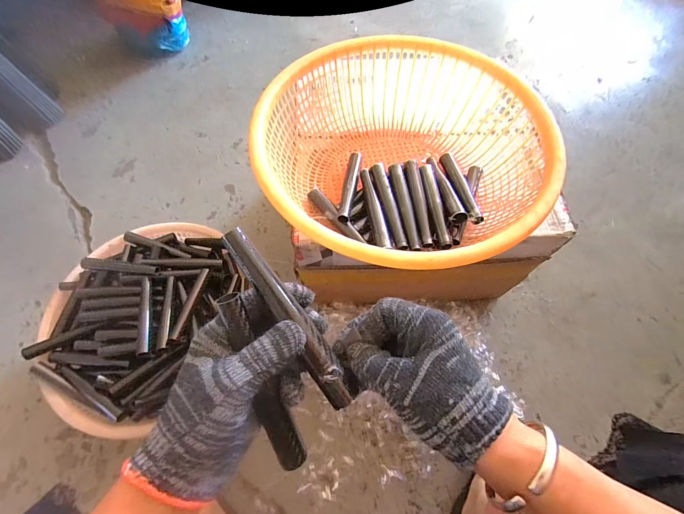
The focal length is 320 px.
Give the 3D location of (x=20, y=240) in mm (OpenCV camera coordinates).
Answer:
(-806, -41, 813)

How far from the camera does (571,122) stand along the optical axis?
1.00m

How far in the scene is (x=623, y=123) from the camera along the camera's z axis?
3.244 feet

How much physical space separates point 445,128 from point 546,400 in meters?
0.59

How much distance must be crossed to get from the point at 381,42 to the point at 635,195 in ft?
2.71

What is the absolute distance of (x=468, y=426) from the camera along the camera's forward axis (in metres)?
0.19

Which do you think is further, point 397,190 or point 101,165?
point 101,165

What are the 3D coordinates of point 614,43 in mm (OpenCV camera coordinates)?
(989, -775, 1166)

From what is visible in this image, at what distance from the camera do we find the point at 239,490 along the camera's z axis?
596 millimetres

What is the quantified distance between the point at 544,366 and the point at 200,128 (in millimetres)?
1113

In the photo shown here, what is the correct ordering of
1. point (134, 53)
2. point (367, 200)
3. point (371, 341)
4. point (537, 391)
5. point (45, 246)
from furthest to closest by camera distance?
point (134, 53), point (45, 246), point (537, 391), point (367, 200), point (371, 341)

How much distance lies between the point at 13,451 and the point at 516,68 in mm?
1683

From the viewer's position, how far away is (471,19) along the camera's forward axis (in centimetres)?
120.2

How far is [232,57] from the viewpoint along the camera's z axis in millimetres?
1126

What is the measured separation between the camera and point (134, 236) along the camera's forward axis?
2.232 ft

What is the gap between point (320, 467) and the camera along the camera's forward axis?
60.9 centimetres

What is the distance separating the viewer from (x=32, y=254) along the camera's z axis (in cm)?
79.8

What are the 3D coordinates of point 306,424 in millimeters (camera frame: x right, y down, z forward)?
(-70, 330, 632)

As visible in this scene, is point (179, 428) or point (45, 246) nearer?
point (179, 428)

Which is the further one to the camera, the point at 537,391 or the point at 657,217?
the point at 657,217

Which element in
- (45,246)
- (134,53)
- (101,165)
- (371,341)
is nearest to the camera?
(371,341)

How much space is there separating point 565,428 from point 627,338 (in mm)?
275

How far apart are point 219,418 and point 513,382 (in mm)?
683
